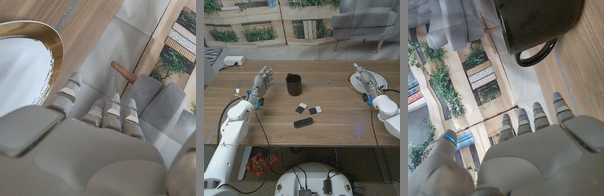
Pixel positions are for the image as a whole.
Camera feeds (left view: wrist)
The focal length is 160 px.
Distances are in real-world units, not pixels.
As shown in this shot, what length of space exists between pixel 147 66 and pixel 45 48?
13.58 inches

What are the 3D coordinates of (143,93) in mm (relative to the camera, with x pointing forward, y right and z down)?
(527, 161, -14)

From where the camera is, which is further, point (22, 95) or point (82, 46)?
point (82, 46)

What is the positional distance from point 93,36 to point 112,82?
16.1cm

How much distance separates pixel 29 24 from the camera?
0.197 m

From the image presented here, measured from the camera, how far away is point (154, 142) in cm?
52.7

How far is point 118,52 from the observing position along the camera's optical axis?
1.798ft

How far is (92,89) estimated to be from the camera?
1.875 ft

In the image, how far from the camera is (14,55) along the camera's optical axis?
0.234m

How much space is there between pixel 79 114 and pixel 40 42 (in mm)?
346

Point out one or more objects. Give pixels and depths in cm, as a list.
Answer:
- paper plate (19, 32): 20.4 cm

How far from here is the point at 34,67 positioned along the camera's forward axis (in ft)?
0.955

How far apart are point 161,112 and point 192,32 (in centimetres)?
29.5

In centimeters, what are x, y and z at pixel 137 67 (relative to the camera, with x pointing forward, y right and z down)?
(53.0, 13.9, -9.8)

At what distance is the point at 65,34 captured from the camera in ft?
1.054

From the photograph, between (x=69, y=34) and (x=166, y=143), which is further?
(x=166, y=143)

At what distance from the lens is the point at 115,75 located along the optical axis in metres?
0.557

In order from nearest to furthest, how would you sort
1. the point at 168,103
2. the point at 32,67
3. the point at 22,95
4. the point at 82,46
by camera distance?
the point at 32,67, the point at 22,95, the point at 82,46, the point at 168,103
